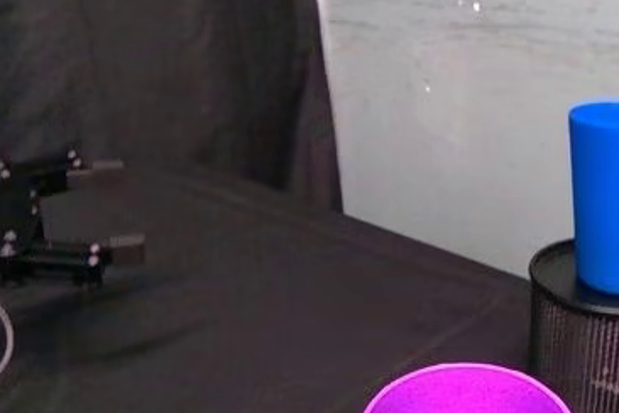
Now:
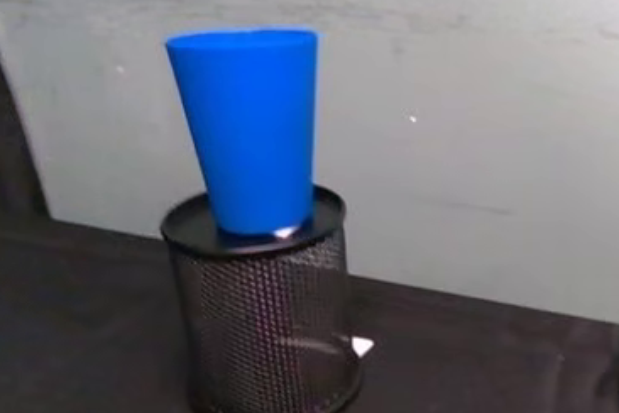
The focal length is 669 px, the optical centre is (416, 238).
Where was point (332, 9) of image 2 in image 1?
out of view
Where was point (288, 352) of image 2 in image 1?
out of view
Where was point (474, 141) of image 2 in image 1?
out of view
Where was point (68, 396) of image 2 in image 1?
hidden
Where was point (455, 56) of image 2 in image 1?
out of view
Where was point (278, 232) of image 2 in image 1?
out of view
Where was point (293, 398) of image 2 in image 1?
out of view
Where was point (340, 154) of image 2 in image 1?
out of view
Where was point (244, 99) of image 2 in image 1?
out of view
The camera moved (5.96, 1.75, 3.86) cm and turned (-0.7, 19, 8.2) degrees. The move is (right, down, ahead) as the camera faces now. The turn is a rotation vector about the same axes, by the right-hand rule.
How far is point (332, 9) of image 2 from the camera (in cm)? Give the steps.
Match in image 1: out of view, so can't triangulate
Estimated depth ≈ 69.0 cm
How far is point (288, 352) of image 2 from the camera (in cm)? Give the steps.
Match in image 1: out of view, so can't triangulate
Estimated depth ≈ 30.1 cm
